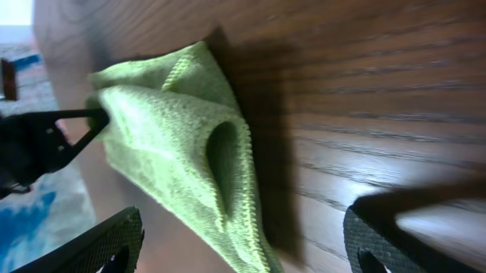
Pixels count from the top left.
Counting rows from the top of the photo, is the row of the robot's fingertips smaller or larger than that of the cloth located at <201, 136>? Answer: larger
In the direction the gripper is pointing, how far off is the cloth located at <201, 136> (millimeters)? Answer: 26 mm
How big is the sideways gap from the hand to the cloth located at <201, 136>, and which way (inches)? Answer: left: 0.7 in
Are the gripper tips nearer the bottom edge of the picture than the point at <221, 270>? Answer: no
